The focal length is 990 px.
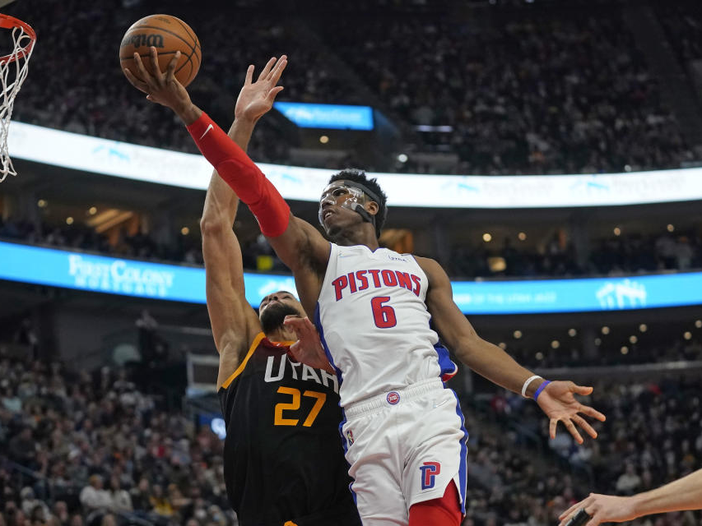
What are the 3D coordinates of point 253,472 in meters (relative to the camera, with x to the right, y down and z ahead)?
(-0.43, 0.91, 4.32)

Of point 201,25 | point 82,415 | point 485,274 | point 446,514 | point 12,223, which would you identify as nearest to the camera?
point 446,514

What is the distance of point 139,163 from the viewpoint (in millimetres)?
24435

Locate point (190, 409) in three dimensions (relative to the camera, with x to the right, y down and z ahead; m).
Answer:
(-3.25, 2.97, 20.09)

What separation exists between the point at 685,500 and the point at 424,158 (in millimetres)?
27504

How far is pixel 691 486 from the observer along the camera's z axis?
11.0ft

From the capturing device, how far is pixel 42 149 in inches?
900

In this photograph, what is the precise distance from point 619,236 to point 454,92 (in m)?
7.15

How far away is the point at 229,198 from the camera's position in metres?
4.76

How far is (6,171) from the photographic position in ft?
19.8

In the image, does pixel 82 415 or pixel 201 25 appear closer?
pixel 82 415

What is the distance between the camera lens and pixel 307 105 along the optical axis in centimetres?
3091

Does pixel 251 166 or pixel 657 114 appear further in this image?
pixel 657 114

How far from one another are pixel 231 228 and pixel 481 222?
87.6ft

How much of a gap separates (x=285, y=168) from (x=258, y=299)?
3.58 m

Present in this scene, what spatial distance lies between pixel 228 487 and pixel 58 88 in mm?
22869

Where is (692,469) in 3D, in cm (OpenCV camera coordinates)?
(690, 418, 2007)

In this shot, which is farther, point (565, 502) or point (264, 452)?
point (565, 502)

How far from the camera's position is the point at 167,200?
2700cm

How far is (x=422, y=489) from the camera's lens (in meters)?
3.62

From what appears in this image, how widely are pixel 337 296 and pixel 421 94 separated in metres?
29.2

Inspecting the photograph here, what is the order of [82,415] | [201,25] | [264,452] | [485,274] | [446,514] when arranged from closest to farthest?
[446,514]
[264,452]
[82,415]
[485,274]
[201,25]

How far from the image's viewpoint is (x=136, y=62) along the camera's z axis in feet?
12.8
